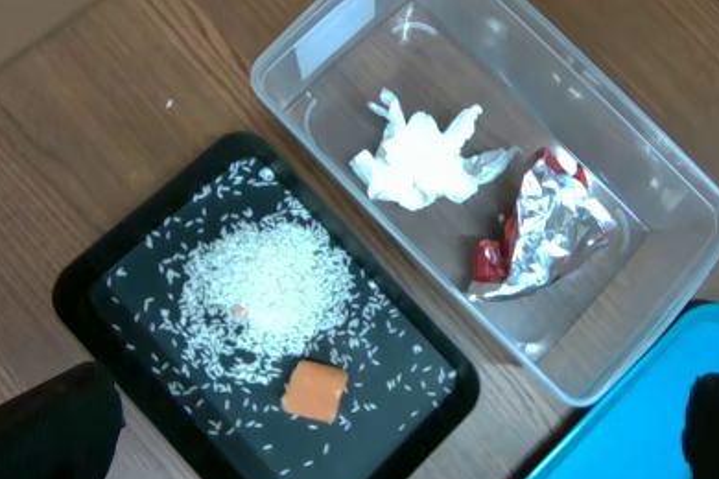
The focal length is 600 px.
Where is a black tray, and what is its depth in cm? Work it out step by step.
Pixel: (351, 459)
Endpoints: (167, 437), (368, 253)
Size in the image = sqrt((368 - 167)^2 + (437 - 253)^2) = 273 px
Real size: about 19.8 cm
Distance = focal length * real size / size in the image = 600 * 19.8 / 273 = 43.5 cm
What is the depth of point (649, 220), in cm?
49.7
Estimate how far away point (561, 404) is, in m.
0.474
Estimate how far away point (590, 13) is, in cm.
54.5
